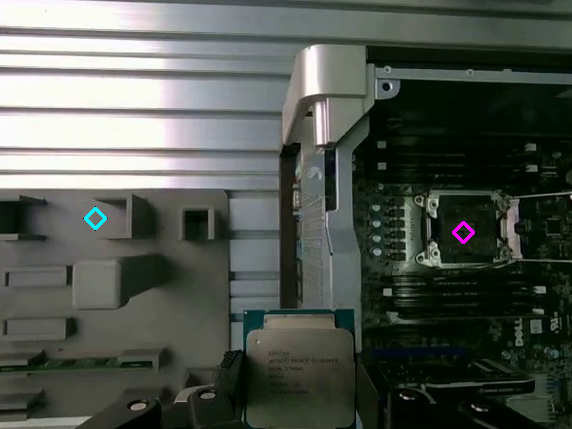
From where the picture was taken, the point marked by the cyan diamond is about 35.7 cm away.
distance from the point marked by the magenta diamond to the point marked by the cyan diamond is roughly 35.1 cm
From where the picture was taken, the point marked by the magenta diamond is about 37.4 cm away.
